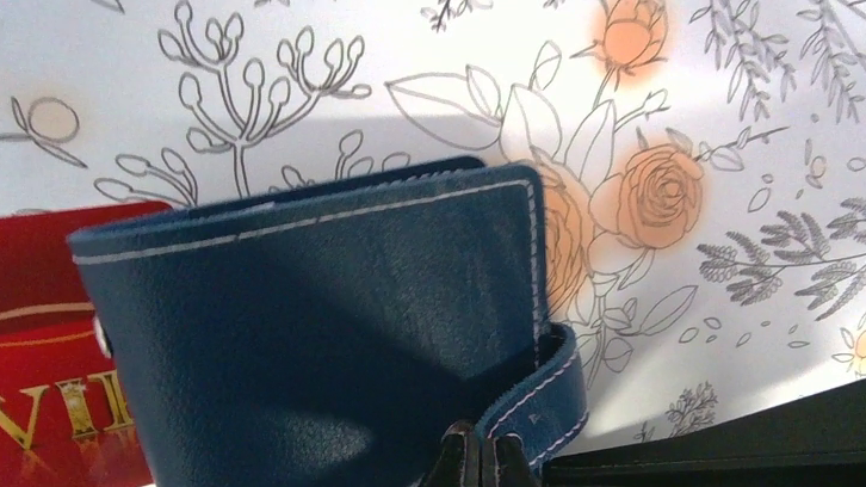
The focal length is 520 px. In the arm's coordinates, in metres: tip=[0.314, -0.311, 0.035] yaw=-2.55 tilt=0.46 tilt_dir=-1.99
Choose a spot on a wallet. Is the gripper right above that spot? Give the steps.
Wallet: at (331, 336)
Going straight down, the gripper lands at: (438, 404)
Error right in the picture ~ -0.025 m
Error up in the picture ~ 0.026 m
Picture right, in the arm's axes = (cos(yaw), sin(yaw)) = (cos(-2.55), sin(-2.55)) = (-0.830, -0.558)
Picture up, in the arm's axes = (-sin(yaw), cos(yaw)) = (0.558, -0.830)
Move = error right * picture right + error up * picture up = -0.025 * (-0.830, -0.558) + 0.026 * (0.558, -0.830) = (0.035, -0.008) m
Goal = tip + move = (0.314, -0.311) + (0.035, -0.008) = (0.349, -0.319) m
Length of the move = sqrt(0.035**2 + (-0.008)**2) = 0.036 m
Lined up (within 0.02 m)? 0.036 >= 0.02, so no
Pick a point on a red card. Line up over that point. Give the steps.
Red card: at (54, 455)
Going straight down, the gripper lands at: (438, 404)
Error right in the picture ~ -0.073 m
Error up in the picture ~ 0.003 m
Picture right, in the arm's axes = (cos(yaw), sin(yaw)) = (cos(-2.55), sin(-2.55)) = (-0.830, -0.558)
Picture up, in the arm's axes = (-sin(yaw), cos(yaw)) = (0.558, -0.830)
Move = error right * picture right + error up * picture up = -0.073 * (-0.830, -0.558) + 0.003 * (0.558, -0.830) = (0.062, 0.038) m
Goal = tip + move = (0.314, -0.311) + (0.062, 0.038) = (0.376, -0.273) m
Length of the move = sqrt(0.062**2 + 0.038**2) = 0.073 m
Lined up before the move (within 0.02 m)? 0.073 >= 0.02, so no
